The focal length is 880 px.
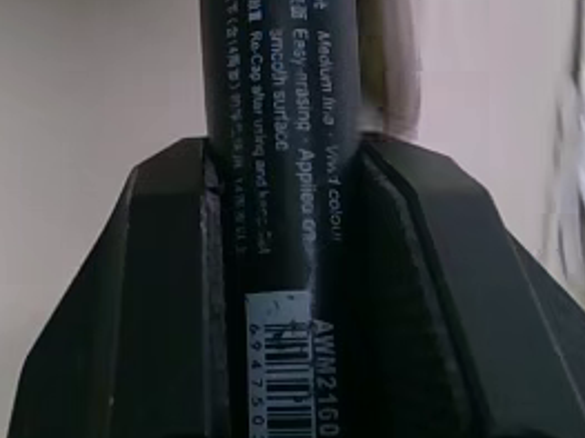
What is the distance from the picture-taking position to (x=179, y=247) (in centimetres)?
7.0

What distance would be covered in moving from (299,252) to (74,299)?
2.2 centimetres

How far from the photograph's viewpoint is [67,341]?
65 millimetres

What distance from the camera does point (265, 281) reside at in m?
0.080

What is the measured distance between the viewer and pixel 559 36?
38.7cm

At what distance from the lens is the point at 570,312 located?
0.226 ft

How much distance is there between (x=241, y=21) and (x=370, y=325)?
0.031 meters

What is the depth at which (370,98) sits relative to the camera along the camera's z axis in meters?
0.105

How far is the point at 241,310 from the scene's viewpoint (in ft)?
0.260

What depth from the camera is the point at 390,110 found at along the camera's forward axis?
106mm

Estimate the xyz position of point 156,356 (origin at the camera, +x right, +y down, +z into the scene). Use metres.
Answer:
(-0.010, 0.010, 0.062)

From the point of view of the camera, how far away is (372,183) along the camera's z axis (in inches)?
3.25

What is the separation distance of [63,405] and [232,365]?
0.019 metres

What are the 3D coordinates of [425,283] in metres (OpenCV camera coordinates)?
(0.010, 0.005, 0.068)

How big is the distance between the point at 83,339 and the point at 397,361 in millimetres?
25

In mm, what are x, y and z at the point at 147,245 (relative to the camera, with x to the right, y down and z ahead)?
(-12, 2, 70)
